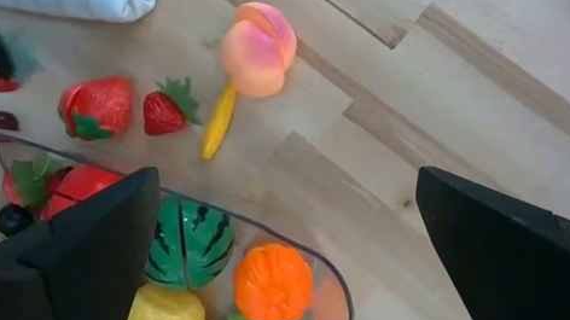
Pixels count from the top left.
Q: Scanning the image right to left, which of the pink-orange toy fruit @ [260, 39] or the strawberry @ [172, 105] would the arm reach last?
(a) the pink-orange toy fruit
(b) the strawberry
A: b
Q: After rotating the photo 90 degrees counterclockwise, is the pink-orange toy fruit @ [260, 39] lower or higher than the strawberry @ [172, 105]?
(a) higher
(b) lower
A: a
Q: Starting a slow upward pan at the bottom of the picture, which would a viewer see before the other: the striped watermelon @ [190, 252] or the strawberry @ [172, 105]?
(a) the striped watermelon
(b) the strawberry
A: a
